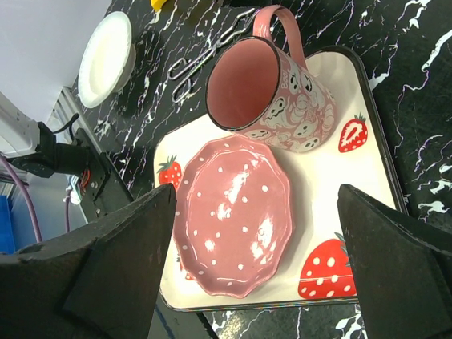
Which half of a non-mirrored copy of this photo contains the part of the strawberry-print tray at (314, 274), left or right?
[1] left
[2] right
2
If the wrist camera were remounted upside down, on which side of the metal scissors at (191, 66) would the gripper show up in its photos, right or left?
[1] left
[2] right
1
